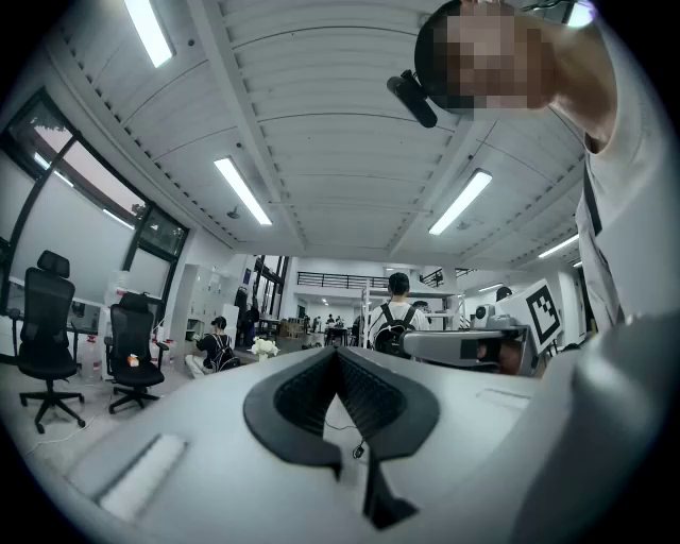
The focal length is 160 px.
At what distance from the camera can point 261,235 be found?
3.499 meters

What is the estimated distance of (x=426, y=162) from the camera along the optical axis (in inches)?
57.95

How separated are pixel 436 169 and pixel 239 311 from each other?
187.90 inches

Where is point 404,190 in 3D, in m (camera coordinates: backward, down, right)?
(-1.942, -1.059, 0.930)

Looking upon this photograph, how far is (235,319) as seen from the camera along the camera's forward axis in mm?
3338

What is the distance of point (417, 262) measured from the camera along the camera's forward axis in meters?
3.539

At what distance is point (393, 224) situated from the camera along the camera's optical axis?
2.718 meters

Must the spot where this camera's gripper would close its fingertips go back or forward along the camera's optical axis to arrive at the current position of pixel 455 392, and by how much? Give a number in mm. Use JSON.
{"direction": "back", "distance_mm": 68}

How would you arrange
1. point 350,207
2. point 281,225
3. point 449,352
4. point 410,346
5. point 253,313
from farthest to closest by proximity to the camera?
point 253,313
point 281,225
point 350,207
point 410,346
point 449,352

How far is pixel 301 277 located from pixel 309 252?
4.897 ft

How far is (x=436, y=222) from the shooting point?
1.955 meters

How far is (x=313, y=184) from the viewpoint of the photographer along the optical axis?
1992mm

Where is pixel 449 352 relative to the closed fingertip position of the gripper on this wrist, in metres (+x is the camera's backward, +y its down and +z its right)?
(-0.019, 0.030, 0.106)

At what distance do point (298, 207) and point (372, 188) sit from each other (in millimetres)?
1204

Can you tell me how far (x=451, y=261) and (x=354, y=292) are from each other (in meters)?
2.785

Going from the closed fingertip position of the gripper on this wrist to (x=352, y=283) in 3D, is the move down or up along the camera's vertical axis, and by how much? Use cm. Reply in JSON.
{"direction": "down", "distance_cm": 38.6}

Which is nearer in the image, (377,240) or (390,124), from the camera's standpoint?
(390,124)

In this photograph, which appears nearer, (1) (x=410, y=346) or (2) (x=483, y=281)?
(1) (x=410, y=346)

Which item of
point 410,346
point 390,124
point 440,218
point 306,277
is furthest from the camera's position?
point 306,277

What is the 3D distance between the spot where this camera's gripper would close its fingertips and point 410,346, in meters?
0.093

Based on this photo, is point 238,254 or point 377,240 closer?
point 377,240

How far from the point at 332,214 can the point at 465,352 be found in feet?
8.742

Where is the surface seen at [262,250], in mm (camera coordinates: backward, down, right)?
(-3742, -459, -1792)

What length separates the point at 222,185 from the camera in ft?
6.403

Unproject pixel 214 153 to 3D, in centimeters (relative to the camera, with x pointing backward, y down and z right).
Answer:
(-140.8, -140.3, -147.3)

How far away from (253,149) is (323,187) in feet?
3.349

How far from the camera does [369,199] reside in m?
2.195
